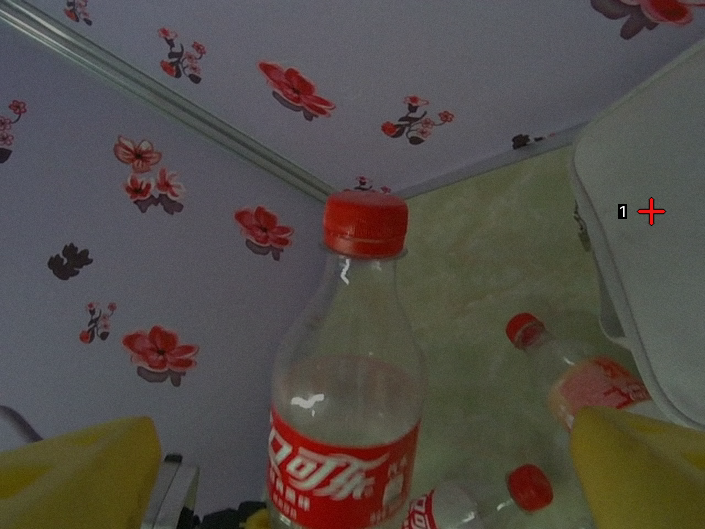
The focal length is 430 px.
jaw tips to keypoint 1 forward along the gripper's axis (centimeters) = 19
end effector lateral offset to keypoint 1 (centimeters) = right by 19
